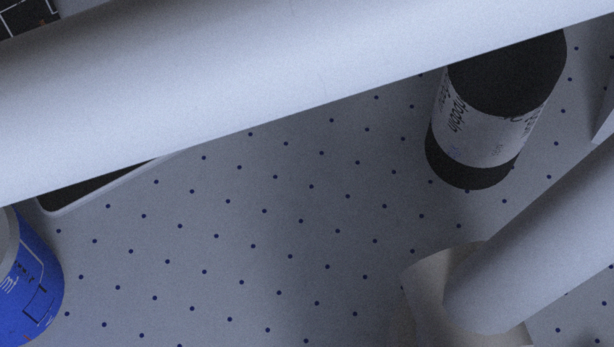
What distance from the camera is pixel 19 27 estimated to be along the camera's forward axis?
0.654m

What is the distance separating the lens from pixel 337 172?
2.104 feet

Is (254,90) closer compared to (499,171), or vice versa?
(254,90)

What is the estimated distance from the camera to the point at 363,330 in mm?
604

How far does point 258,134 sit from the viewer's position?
651mm

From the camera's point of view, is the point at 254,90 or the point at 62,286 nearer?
the point at 254,90

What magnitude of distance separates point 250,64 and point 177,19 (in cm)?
2.0

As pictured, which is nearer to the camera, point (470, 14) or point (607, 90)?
point (470, 14)

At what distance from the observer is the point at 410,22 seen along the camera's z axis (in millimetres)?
212

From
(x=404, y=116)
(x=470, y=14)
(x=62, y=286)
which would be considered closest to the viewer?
(x=470, y=14)

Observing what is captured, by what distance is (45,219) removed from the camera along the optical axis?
0.630 meters

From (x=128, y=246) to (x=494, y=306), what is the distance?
261 mm

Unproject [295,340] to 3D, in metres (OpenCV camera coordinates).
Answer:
(-0.007, 0.102, 0.602)

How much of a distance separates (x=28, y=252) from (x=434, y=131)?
249 mm

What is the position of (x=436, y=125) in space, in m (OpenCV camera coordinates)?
(0.078, -0.029, 0.593)

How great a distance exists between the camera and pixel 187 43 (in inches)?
8.75

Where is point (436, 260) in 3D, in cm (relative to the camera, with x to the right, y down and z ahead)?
(6.6, 4.4, 49.9)

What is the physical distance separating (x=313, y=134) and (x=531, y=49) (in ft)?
0.662

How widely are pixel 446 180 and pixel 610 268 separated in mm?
116

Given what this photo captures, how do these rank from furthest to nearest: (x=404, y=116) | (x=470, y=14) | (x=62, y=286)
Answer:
1. (x=404, y=116)
2. (x=62, y=286)
3. (x=470, y=14)

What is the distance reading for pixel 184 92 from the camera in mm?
226

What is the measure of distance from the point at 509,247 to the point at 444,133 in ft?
0.544

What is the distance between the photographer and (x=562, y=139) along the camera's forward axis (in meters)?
0.649
